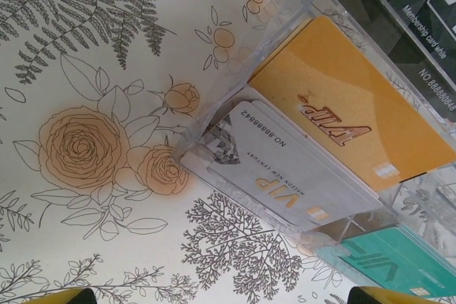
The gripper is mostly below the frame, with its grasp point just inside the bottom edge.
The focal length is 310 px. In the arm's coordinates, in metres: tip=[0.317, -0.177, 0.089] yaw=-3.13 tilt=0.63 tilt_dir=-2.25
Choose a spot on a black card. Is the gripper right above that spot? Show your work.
Black card: at (426, 40)
Going straight down, the gripper lands at: (162, 258)
Offset right in the image ≈ 0.089 m
Offset up in the image ≈ 0.093 m
Image right, in the arm's axes = (cos(yaw), sin(yaw)) = (cos(-3.13), sin(-3.13)) = (-1.000, -0.012)
Image up, in the arm's axes = (-sin(yaw), cos(yaw)) = (0.012, -1.000)
Move = offset right · image right + offset up · image up = 0.089 · (-1.000, -0.012) + 0.093 · (0.012, -1.000) = (-0.088, -0.094) m
New position = tip + move = (0.317, -0.177) + (-0.088, -0.094) = (0.229, -0.271) m
Length of the move = √((-0.088)² + (-0.094)²) = 0.129 m
Lined up (within 0.02 m)? 0.129 ≥ 0.02, so no
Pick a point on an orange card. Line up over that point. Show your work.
Orange card: at (347, 103)
Going straight down, the gripper lands at: (162, 258)
Offset right in the image ≈ 0.059 m
Offset up in the image ≈ 0.067 m
Image right, in the arm's axes = (cos(yaw), sin(yaw)) = (cos(-3.13), sin(-3.13)) = (-1.000, -0.012)
Image up, in the arm's axes = (-sin(yaw), cos(yaw)) = (0.012, -1.000)
Move = offset right · image right + offset up · image up = 0.059 · (-1.000, -0.012) + 0.067 · (0.012, -1.000) = (-0.058, -0.068) m
New position = tip + move = (0.317, -0.177) + (-0.058, -0.068) = (0.259, -0.245) m
Length of the move = √((-0.058)² + (-0.068)²) = 0.089 m
Already lined up (within 0.02 m)? 0.089 ≥ 0.02, so no
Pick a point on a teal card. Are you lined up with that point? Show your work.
Teal card: at (402, 264)
Going straight down, the gripper lands at: (162, 258)
Offset right in the image ≈ 0.135 m
Offset up in the image ≈ -0.011 m
Image right, in the arm's axes = (cos(yaw), sin(yaw)) = (cos(-3.13), sin(-3.13)) = (-1.000, -0.012)
Image up, in the arm's axes = (-sin(yaw), cos(yaw)) = (0.012, -1.000)
Move = offset right · image right + offset up · image up = 0.135 · (-1.000, -0.012) + (-0.011) · (0.012, -1.000) = (-0.135, 0.009) m
New position = tip + move = (0.317, -0.177) + (-0.135, 0.009) = (0.182, -0.168) m
Length of the move = √((-0.135)² + 0.009²) = 0.135 m
Lined up (within 0.02 m)? 0.135 ≥ 0.02, so no
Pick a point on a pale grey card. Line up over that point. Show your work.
Pale grey card: at (292, 168)
Going straight down, the gripper lands at: (162, 258)
Offset right in the image ≈ 0.054 m
Offset up in the image ≈ 0.044 m
Image right, in the arm's axes = (cos(yaw), sin(yaw)) = (cos(-3.13), sin(-3.13)) = (-1.000, -0.012)
Image up, in the arm's axes = (-sin(yaw), cos(yaw)) = (0.012, -1.000)
Move = offset right · image right + offset up · image up = 0.054 · (-1.000, -0.012) + 0.044 · (0.012, -1.000) = (-0.053, -0.045) m
New position = tip + move = (0.317, -0.177) + (-0.053, -0.045) = (0.264, -0.222) m
Length of the move = √((-0.053)² + (-0.045)²) = 0.070 m
Already lined up (within 0.02 m)? 0.070 ≥ 0.02, so no
